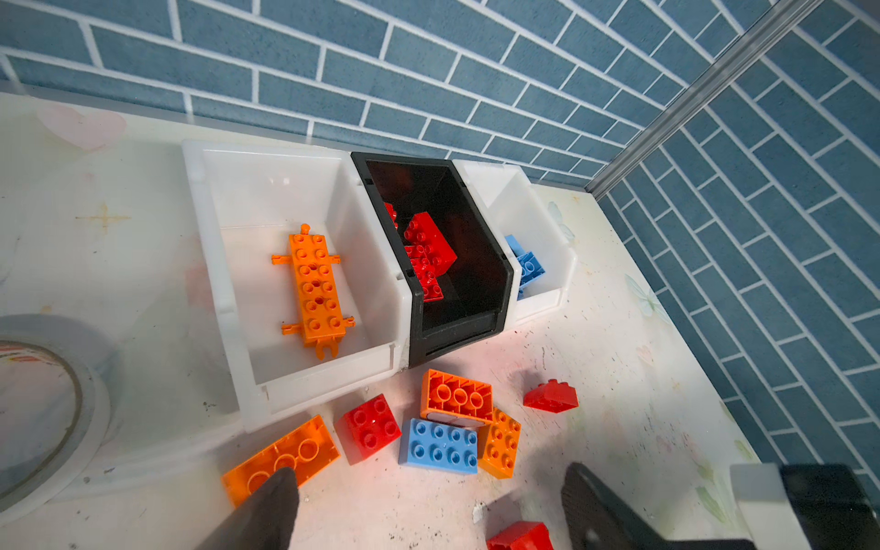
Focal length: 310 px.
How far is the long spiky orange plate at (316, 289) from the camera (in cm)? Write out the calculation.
True span ≈ 10.3 cm
Edges: (296, 234), (324, 351)
Span in the image = √((324 - 296)² + (351 - 234)²) = 120 px
Depth = focal length · true span / span in the image = 310 · 10.3 / 120 = 26.6 cm
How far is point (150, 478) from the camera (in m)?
0.183
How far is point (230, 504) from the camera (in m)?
0.193
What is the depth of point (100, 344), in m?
0.201
